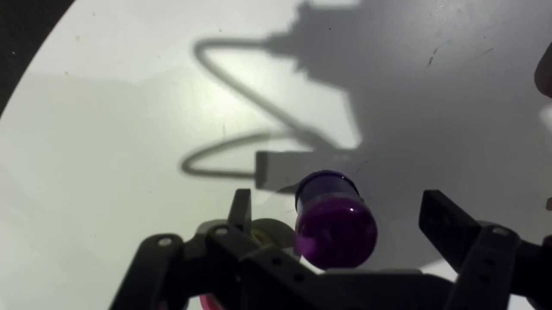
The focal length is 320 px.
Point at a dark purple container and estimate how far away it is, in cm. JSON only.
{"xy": [338, 233], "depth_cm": 17.2}
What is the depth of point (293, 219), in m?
0.235
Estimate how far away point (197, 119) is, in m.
0.219
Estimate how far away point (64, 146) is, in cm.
22.9
